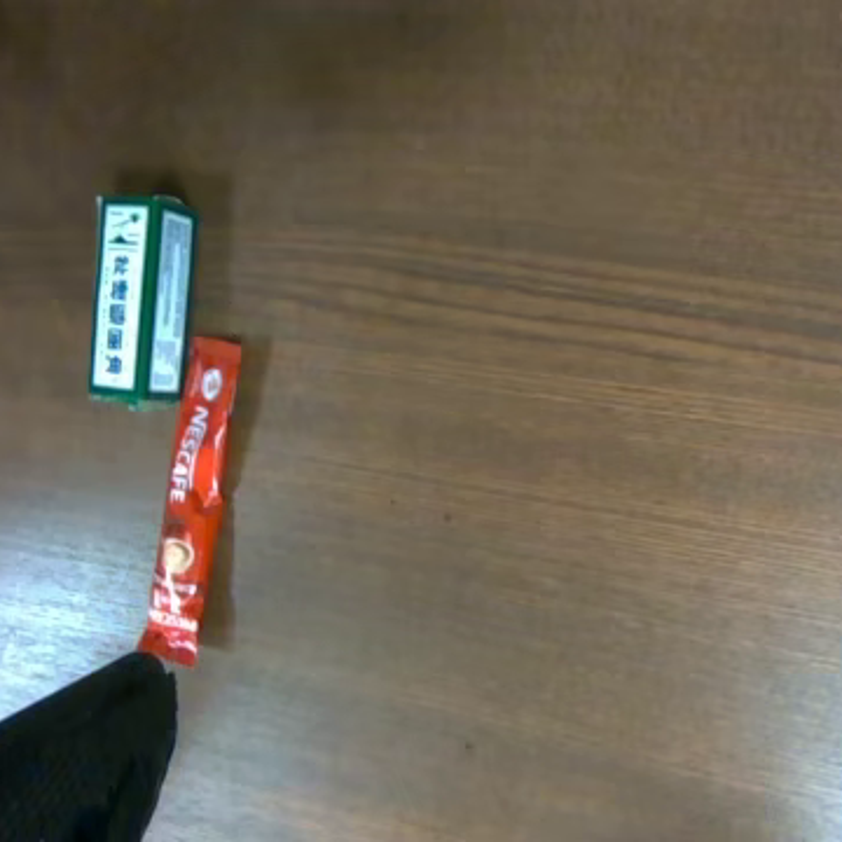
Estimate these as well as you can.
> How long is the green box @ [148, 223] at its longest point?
I'd say 9.3 cm.
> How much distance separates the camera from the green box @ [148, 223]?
34.1 cm.
